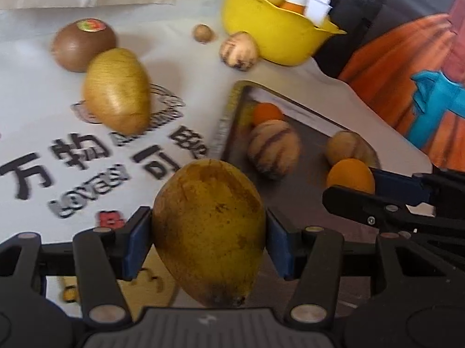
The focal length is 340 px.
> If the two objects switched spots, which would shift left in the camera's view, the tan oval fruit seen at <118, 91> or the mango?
The mango
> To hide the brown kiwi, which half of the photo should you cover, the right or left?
Left
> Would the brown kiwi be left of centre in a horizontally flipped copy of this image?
No
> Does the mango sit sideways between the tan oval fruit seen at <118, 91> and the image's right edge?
Yes
